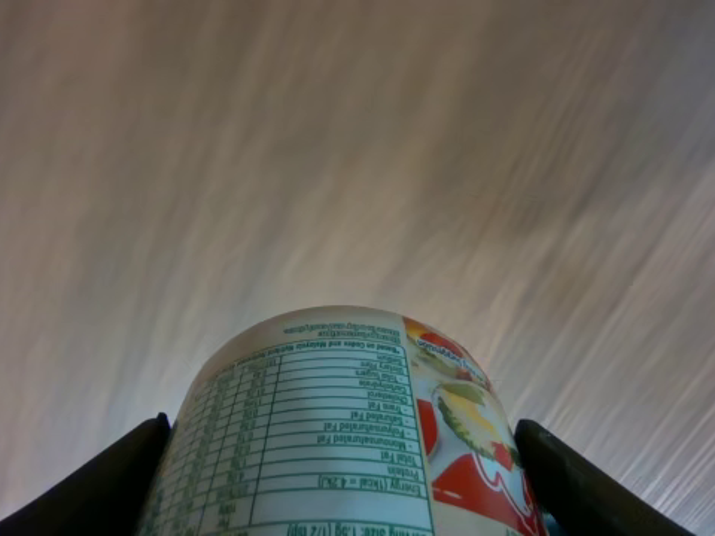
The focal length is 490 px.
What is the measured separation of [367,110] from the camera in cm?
19.0

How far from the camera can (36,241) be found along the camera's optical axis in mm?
247

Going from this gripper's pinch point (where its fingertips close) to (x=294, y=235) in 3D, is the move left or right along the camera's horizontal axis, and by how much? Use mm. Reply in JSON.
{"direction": "left", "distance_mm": 24}

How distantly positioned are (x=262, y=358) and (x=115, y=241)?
7.25 inches

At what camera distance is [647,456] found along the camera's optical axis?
18.3 cm

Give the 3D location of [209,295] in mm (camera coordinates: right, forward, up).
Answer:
(-69, 223, -13)

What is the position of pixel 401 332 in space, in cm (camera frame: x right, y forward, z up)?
(0.8, 8.7, -1.2)

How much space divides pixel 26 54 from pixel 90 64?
0.129 ft

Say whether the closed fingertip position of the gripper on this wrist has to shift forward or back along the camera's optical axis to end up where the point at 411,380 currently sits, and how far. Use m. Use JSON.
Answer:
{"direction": "back", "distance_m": 0.017}

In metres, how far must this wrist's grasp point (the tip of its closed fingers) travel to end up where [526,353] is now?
0.12

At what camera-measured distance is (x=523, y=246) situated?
0.600 feet

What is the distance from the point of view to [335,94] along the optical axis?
0.19m

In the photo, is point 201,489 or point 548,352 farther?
point 548,352

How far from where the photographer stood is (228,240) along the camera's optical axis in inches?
8.50

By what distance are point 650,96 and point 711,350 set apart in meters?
0.09

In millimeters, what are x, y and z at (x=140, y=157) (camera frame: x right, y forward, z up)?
(-101, 222, 52)

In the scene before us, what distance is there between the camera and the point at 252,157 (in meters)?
0.21

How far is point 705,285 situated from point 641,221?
3.1cm

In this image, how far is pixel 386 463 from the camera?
0.06m

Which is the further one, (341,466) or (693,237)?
(693,237)

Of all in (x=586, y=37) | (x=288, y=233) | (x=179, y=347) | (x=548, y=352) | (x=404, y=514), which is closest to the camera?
(x=404, y=514)

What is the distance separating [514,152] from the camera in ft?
0.59

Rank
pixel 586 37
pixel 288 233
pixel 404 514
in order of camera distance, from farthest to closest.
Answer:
pixel 288 233, pixel 586 37, pixel 404 514

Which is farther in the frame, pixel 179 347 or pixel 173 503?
pixel 179 347

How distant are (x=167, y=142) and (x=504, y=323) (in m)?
0.17

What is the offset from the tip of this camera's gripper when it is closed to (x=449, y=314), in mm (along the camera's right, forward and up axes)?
(40, 100, 16)

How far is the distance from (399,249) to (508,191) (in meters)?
0.05
